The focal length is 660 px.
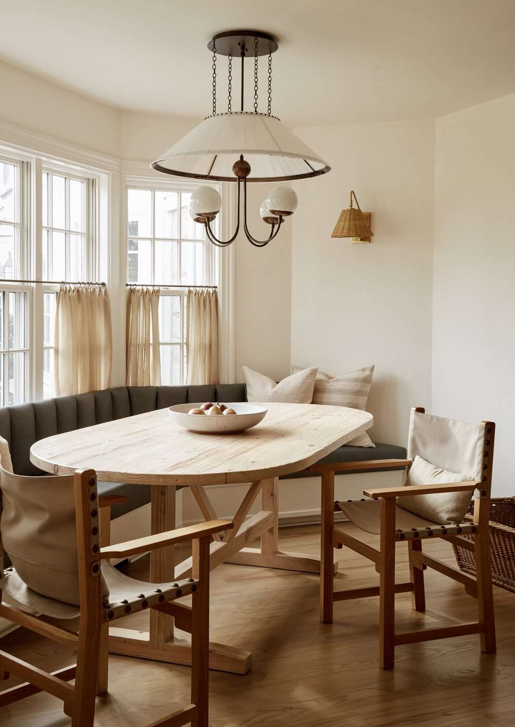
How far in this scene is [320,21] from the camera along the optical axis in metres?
3.11

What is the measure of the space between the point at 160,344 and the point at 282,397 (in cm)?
102

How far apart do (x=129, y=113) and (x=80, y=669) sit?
392 centimetres

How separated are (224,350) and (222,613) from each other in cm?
226

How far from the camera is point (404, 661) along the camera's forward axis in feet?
8.82

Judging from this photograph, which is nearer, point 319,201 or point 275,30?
point 275,30

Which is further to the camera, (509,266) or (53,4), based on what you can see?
(509,266)

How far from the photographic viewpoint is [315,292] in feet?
16.6

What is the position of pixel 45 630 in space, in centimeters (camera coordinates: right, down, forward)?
(-61, 77, 190)

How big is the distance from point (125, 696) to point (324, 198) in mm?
3688

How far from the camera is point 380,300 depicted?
4914mm

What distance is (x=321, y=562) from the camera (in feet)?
9.68

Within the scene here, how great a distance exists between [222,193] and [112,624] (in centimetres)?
314

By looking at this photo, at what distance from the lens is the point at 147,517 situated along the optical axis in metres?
3.76

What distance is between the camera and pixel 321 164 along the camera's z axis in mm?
3225

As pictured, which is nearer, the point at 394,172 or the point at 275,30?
the point at 275,30

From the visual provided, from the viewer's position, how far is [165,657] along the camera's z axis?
2.66 metres

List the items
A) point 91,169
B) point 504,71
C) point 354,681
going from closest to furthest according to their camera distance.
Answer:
point 354,681 < point 504,71 < point 91,169

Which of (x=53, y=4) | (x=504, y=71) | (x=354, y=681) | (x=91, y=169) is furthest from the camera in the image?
(x=91, y=169)

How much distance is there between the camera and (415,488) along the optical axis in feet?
8.44

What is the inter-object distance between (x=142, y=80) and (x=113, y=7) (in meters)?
0.99

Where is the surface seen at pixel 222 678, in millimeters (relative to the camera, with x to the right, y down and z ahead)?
(-137, 1226, 2561)

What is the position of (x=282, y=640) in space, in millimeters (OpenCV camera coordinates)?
(109, 1210, 2873)
